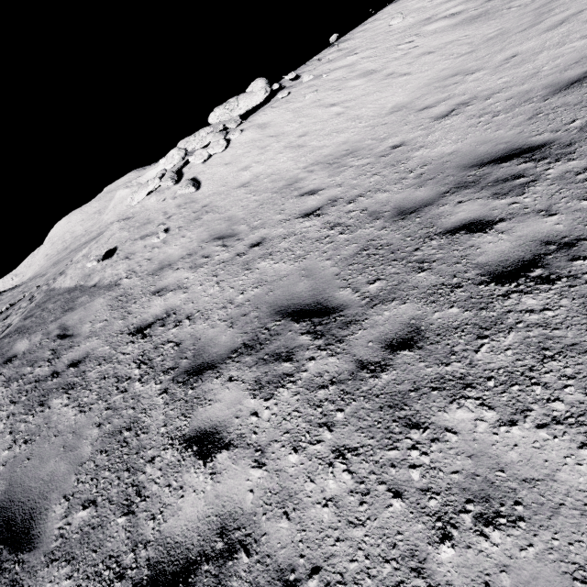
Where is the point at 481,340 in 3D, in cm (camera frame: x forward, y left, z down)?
(257, -165, 41)

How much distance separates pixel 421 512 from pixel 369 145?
796 centimetres

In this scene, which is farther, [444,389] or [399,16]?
[399,16]

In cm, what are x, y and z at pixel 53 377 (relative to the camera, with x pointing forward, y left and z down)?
(541, 442, 155)

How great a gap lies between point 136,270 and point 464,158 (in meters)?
7.97

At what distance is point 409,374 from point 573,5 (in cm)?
1199

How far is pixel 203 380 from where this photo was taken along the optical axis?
3.88m

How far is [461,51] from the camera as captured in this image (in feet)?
31.6

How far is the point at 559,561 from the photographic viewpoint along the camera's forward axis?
5.02 feet

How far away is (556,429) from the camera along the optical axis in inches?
75.4

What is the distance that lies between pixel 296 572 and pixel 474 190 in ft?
16.5

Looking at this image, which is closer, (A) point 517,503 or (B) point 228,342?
(A) point 517,503

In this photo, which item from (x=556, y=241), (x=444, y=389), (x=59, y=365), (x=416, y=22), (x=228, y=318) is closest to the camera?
(x=444, y=389)

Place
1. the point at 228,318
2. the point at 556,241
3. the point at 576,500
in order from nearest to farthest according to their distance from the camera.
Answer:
the point at 576,500, the point at 556,241, the point at 228,318

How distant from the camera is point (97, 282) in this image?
882cm

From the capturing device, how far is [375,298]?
3594 millimetres

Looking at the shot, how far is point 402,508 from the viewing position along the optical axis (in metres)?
1.98

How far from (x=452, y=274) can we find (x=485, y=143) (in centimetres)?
363

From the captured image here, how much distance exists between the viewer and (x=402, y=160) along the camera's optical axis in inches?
251

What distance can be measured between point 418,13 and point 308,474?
19693 millimetres

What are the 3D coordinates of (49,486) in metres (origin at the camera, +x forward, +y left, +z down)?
(3.55, 2.95, 2.34)

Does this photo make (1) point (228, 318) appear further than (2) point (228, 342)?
Yes

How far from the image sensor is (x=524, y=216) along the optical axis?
352cm
